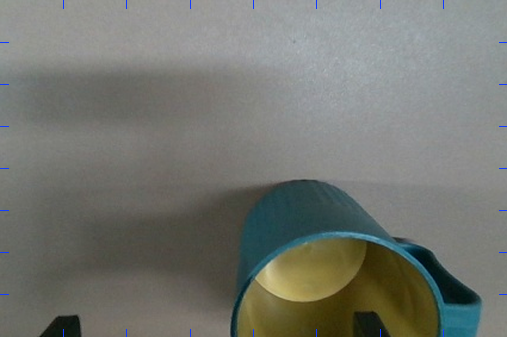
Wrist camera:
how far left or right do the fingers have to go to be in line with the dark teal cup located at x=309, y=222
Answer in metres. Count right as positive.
0.035

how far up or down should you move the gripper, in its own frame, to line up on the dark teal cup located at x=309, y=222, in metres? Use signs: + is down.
-0.028

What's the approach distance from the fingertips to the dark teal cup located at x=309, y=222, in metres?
0.028

